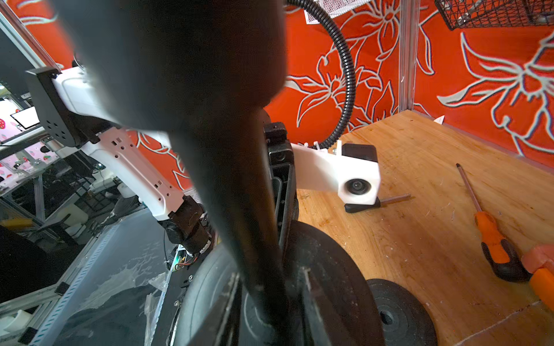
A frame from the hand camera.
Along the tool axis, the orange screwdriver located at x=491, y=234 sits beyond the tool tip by 17.1 cm.
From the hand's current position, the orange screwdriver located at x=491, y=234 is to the right.
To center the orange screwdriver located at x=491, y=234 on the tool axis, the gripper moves 34.5 cm to the right and 13.5 cm down.
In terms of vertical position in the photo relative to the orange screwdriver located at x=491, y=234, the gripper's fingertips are further down.
